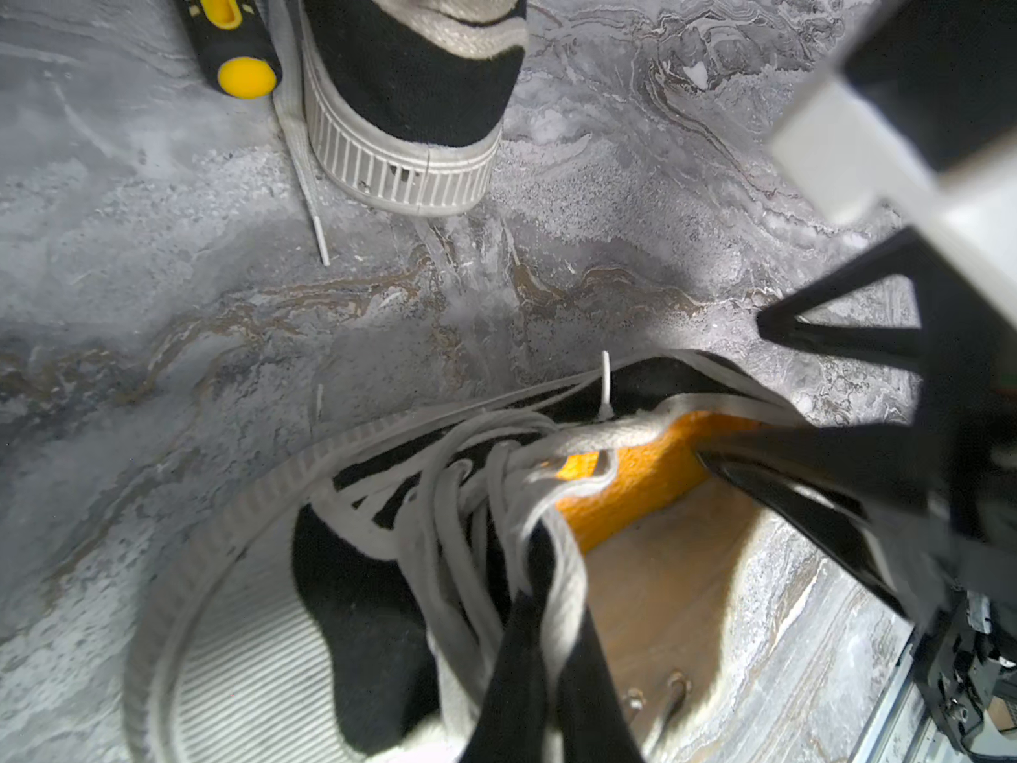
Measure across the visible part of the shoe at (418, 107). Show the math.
Physical size ≈ 7.1 cm
Endpoints: (305, 107), (504, 107)
Apparent size = 504 − 305 = 199 px
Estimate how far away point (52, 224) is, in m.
0.142
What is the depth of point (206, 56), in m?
0.149
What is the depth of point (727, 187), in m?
0.286
